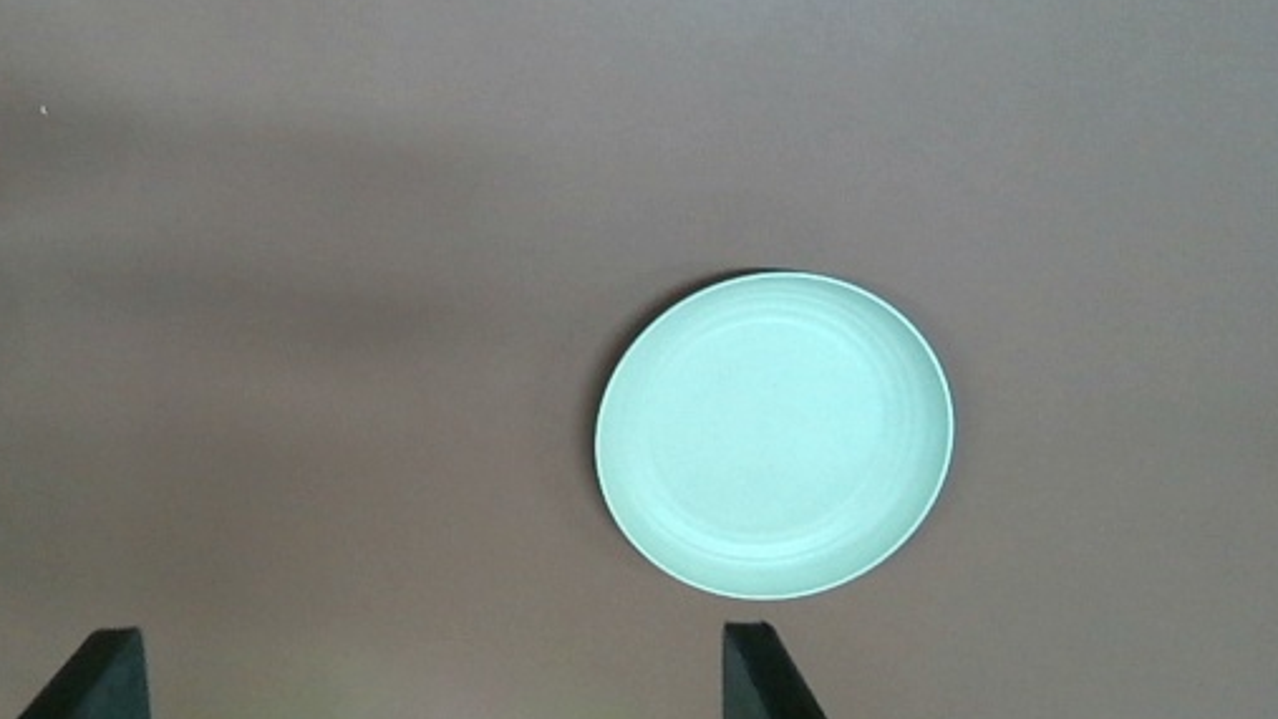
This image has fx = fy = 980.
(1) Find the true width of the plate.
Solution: About 8.8 inches
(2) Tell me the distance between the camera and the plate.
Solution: About 24.8 inches
